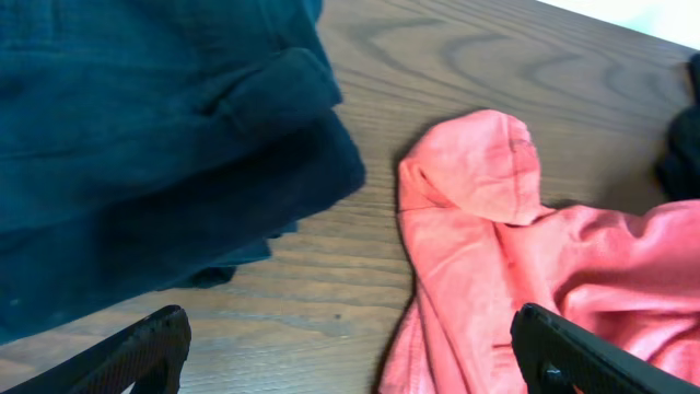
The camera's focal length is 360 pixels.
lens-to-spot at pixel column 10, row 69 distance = 12.9 cm
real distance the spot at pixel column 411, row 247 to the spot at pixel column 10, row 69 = 23.7 cm
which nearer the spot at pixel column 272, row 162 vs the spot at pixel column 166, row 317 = the spot at pixel column 166, row 317
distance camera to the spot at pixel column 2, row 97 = 12.3 cm
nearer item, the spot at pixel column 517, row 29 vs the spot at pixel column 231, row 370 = the spot at pixel column 231, row 370
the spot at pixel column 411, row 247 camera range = 27.0 cm
